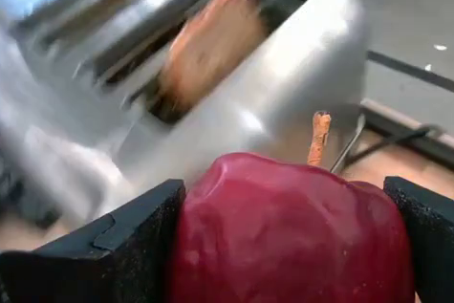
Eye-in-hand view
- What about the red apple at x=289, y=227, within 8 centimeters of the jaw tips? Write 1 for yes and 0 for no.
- 1
